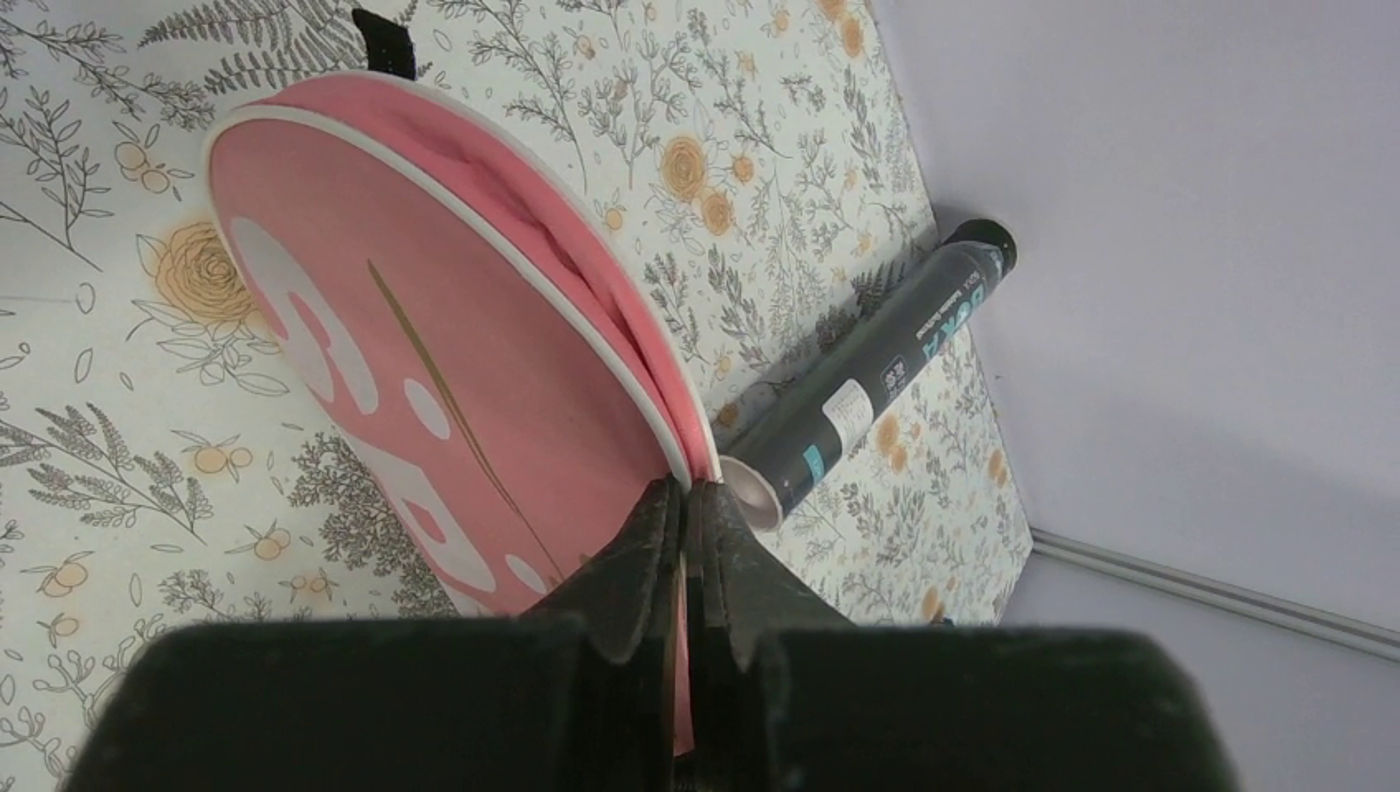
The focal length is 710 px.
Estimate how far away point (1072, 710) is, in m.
0.031
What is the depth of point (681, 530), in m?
0.115
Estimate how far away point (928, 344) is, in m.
0.585
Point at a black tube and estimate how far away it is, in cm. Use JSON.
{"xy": [775, 462], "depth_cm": 48.0}
